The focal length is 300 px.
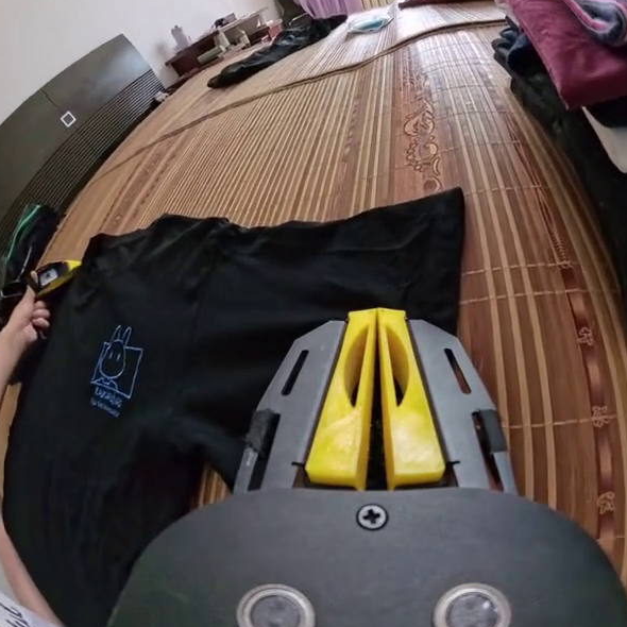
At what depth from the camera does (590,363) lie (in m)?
0.164

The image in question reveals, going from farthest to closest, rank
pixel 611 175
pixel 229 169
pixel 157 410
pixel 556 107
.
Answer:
pixel 229 169 > pixel 157 410 > pixel 556 107 > pixel 611 175

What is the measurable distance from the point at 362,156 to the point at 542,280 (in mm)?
342

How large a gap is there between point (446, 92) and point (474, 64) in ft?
0.458

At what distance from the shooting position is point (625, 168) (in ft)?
0.354

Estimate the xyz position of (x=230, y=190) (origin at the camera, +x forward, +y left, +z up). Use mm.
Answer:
(572, 178, 243)

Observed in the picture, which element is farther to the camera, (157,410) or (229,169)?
(229,169)

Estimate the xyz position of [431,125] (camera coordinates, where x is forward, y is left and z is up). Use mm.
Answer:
(369, -171, 286)

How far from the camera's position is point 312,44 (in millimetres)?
1067

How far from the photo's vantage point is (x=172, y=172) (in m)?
0.795

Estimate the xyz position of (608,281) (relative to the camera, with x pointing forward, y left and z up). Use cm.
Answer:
(17.5, -25.8, 2.1)

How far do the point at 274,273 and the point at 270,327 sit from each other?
7.8 centimetres

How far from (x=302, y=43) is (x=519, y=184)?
1499mm

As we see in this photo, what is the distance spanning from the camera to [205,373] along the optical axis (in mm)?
368

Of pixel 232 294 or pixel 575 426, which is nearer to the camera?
pixel 575 426

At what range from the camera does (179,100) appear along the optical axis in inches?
61.59

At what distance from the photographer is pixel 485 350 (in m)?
0.216

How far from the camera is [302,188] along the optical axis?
0.471 metres

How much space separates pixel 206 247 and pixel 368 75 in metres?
0.572

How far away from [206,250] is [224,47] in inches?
116.05

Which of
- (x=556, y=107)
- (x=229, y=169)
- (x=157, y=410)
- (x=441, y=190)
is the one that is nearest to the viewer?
(x=556, y=107)

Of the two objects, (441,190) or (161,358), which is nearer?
(441,190)

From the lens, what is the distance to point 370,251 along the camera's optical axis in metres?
0.322
